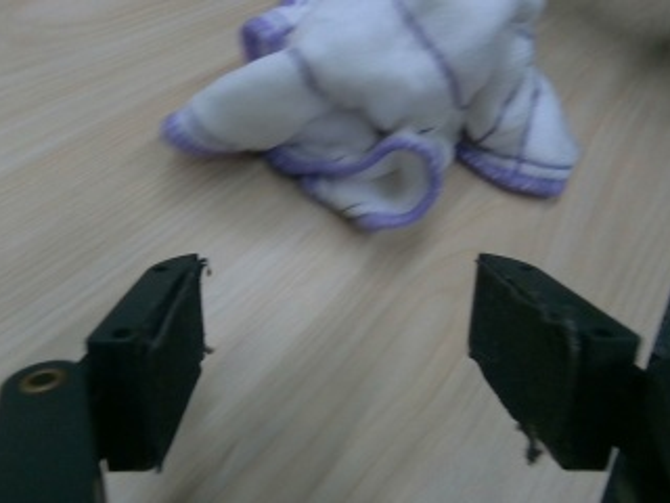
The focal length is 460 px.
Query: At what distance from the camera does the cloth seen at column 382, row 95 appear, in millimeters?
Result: It's about 144 mm away.
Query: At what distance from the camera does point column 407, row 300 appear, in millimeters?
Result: It's about 144 mm away.
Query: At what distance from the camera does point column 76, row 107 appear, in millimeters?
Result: It's about 153 mm away.
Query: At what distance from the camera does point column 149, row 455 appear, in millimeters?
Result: It's about 65 mm away.
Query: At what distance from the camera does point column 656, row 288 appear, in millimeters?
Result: It's about 174 mm away.
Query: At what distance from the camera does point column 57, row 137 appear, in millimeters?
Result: It's about 145 mm away.
